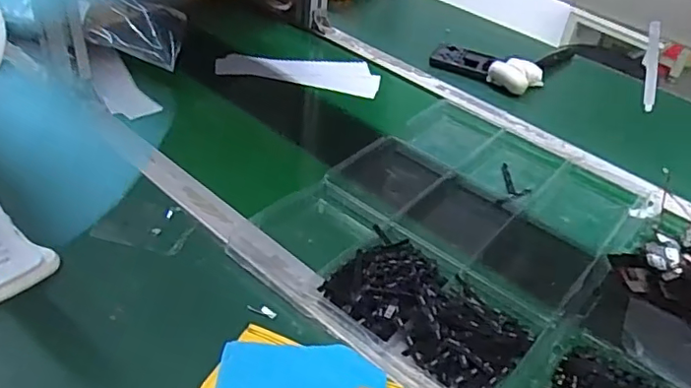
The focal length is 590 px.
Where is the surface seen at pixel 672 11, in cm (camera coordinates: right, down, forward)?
(16.0, -8.9, 28.6)

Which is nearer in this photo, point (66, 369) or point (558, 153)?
point (66, 369)

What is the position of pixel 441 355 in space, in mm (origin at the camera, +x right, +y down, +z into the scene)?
(84, 142, 515)

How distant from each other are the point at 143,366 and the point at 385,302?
0.725ft

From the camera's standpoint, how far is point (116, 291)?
0.548 m

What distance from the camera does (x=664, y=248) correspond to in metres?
0.651

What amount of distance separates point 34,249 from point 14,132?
0.159 meters

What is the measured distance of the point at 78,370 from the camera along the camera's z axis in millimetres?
490

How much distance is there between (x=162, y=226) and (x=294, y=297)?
166 mm

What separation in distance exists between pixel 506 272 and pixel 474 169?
0.592 ft

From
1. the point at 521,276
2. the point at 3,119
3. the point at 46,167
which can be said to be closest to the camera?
the point at 3,119

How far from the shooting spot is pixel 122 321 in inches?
20.82

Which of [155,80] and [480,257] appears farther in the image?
[155,80]

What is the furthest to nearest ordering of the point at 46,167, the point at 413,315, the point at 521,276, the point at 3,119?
the point at 521,276, the point at 413,315, the point at 46,167, the point at 3,119

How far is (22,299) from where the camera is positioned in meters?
0.541

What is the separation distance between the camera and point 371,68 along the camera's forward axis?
3.125 ft

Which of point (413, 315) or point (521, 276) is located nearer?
point (413, 315)

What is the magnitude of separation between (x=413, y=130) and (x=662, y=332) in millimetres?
387

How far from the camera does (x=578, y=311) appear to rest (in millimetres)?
582

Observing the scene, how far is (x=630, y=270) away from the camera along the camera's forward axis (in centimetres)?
62.1

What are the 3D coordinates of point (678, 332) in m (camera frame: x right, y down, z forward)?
(0.324, 0.134, 0.569)

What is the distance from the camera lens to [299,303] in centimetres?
56.2

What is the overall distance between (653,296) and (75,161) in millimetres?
569
